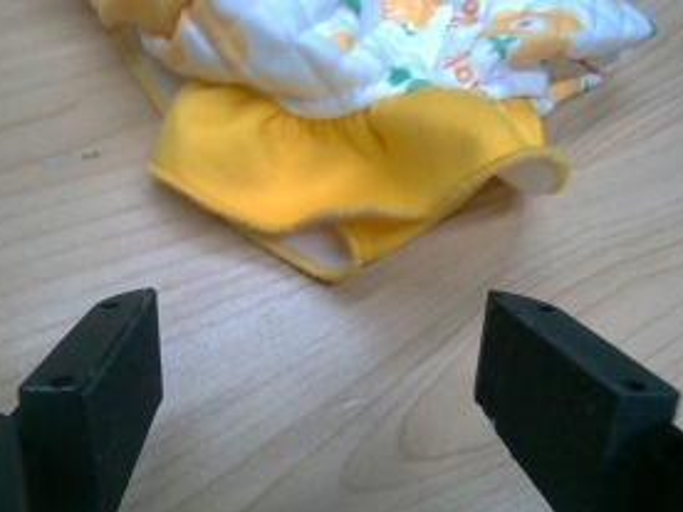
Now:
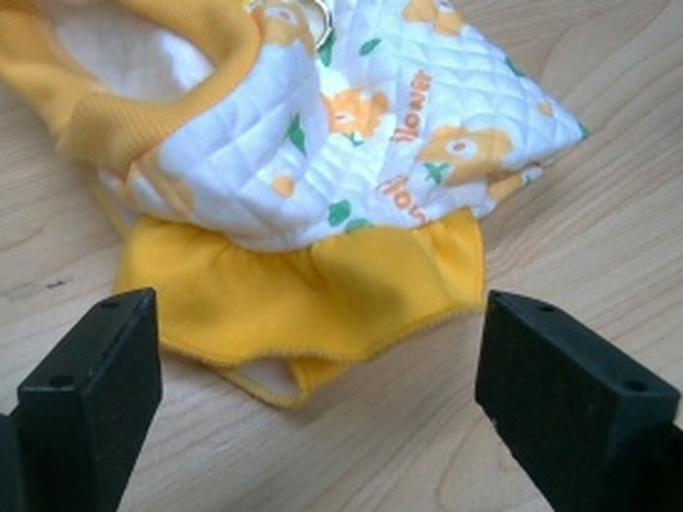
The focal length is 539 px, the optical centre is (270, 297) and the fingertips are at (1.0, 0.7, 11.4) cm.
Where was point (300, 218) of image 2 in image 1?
[359, 76]
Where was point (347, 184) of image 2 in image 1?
[405, 58]
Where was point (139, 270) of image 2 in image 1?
[184, 130]
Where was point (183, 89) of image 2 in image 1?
out of view
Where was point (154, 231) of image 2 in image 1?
[199, 93]
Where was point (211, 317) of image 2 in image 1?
[259, 182]
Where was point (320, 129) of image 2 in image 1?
[375, 10]
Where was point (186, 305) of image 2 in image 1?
[233, 167]
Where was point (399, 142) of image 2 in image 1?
[457, 27]
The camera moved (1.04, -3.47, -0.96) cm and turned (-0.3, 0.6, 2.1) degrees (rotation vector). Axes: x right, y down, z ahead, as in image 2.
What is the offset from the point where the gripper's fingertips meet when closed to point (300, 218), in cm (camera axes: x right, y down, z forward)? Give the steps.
In image 1: (359, 76)
Lens distortion: small
Corrected for the turn = (359, 76) rotated by (0.3, -0.6, -2.1) degrees = (345, 70)
Shift in y = 70 - 218 = -148 px
Pixels from centre = 70 - 297 = -227 px
Depth = (focal length · move down - pixels from centre · move ahead) / shift = (539 · (-3.47) - (-227) · (-0.96)) / (-148) = (-1870.33 - 217.92) / (-148) = -2088.25 / (-148) = 14.1 cm
Right of the camera = (x - centre x) · depth / focal length = (300 - 270) · 14.1 / 539 = 0.8 cm
Down from the camera = (y - centre y) · depth / focal length = (218 - 297) · 14.1 / 539 = -2.1 cm
From the fingertips = (right, down, depth) - fingertips = (0.8, -2.1, 14.1) - (1.0, 0.7, 11.4) = (-0.2, -2.8, 2.7) cm
Is that point where the fingertips would close? no
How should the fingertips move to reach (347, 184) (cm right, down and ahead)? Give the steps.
In image 1: (405, 58)
Lens distortion: small
Corrected for the turn = (405, 58) rotated by (0.3, -0.6, -2.1) degrees = (390, 51)
Shift in y = 51 - 184 = -133 px
Pixels from centre = 51 - 297 = -246 px
Depth = (focal length · move down - pixels from centre · move ahead) / shift = (539 · (-3.47) - (-246) · (-0.96)) / (-133) = (-1870.33 - 236.16) / (-133) = -2106.49 / (-133) = 15.8 cm
Right of the camera = (x - centre x) · depth / focal length = (347 - 270) · 15.8 / 539 = 2.3 cm
Down from the camera = (y - centre y) · depth / focal length = (184 - 297) · 15.8 / 539 = -3.3 cm
From the fingertips = (right, down, depth) - fingertips = (2.3, -3.3, 15.8) - (1.0, 0.7, 11.4) = (1.3, -4.0, 4.4) cm
Is that point where the fingertips would close? no
